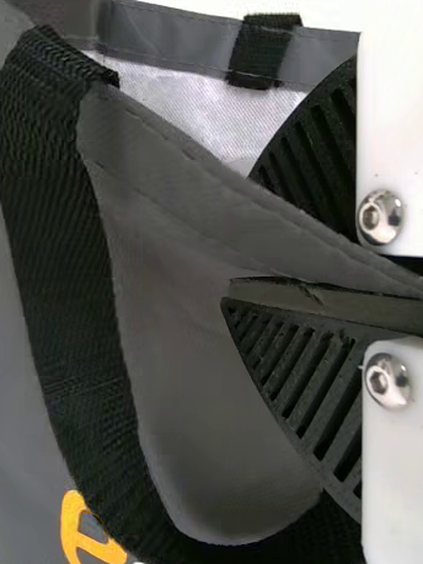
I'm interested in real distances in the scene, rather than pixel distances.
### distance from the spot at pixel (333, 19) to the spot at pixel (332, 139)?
40 cm.

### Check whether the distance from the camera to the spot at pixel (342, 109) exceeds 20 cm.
No.

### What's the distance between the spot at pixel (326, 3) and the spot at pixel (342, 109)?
41 cm.

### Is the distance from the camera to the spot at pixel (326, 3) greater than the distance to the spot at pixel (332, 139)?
Yes.

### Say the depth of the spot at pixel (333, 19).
42 cm.

